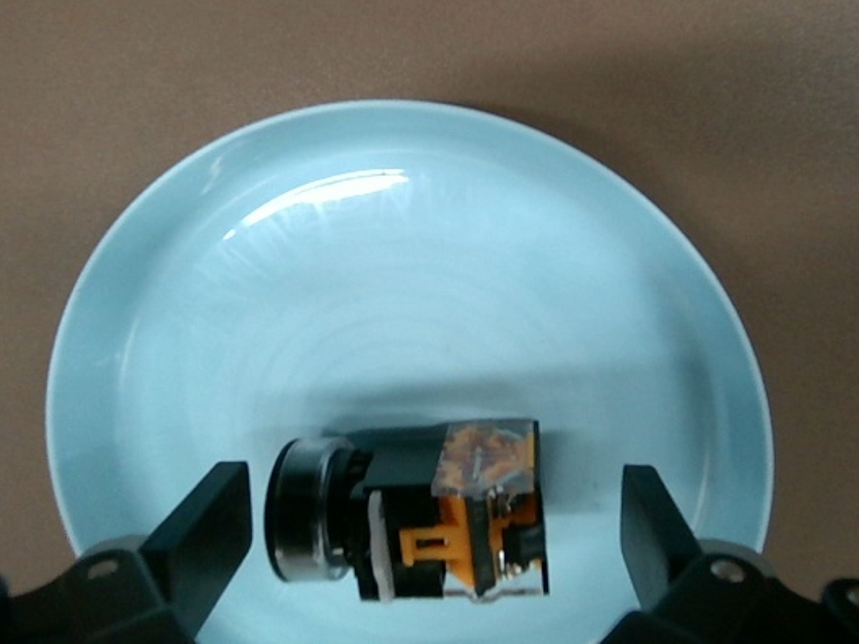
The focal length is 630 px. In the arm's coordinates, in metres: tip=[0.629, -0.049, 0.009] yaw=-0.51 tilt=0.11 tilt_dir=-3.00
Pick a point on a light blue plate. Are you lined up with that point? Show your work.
Light blue plate: at (438, 270)
Where the gripper would land: (435, 499)
Offset right in the image ≈ 0.001 m
Offset up in the image ≈ 0.059 m
Image right, in the arm's axes = (cos(yaw), sin(yaw)) = (cos(-0.51), sin(-0.51)) = (0.873, -0.488)
Image up, in the arm's axes = (-sin(yaw), cos(yaw)) = (0.488, 0.873)
Move = offset right · image right + offset up · image up = 0.001 · (0.873, -0.488) + 0.059 · (0.488, 0.873) = (0.030, 0.051) m
New position = tip + move = (0.629, -0.049) + (0.030, 0.051) = (0.659, 0.002) m
Length of the move = √(0.030² + 0.051²) = 0.059 m
Lined up (within 0.02 m)? 0.059 ≥ 0.02, so no
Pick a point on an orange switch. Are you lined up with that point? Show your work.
Orange switch: at (422, 514)
Where the gripper would land: (435, 499)
Offset right in the image ≈ 0.000 m
Offset up in the image ≈ 0.008 m (measured in the arm's xy plane; from this camera angle, the point appears below the landing spot)
Image right, in the arm's axes = (cos(yaw), sin(yaw)) = (cos(-0.51), sin(-0.51)) = (0.873, -0.488)
Image up, in the arm's axes = (-sin(yaw), cos(yaw)) = (0.488, 0.873)
Move = offset right · image right + offset up · image up = 0.000 · (0.873, -0.488) + 0.008 · (0.488, 0.873) = (0.004, 0.007) m
New position = tip + move = (0.629, -0.049) + (0.004, 0.007) = (0.633, -0.042) m
Length of the move = √(0.004² + 0.007²) = 0.008 m
Lined up (within 0.02 m)? 0.008 < 0.02, so yes
